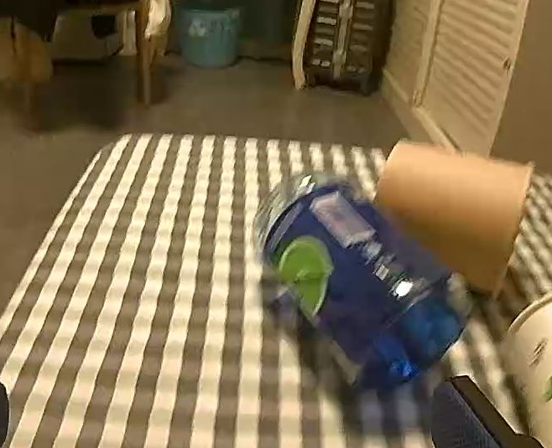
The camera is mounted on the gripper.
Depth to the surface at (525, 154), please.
1213 mm

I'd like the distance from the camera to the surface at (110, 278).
280 mm

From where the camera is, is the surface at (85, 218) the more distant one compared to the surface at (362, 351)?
Yep

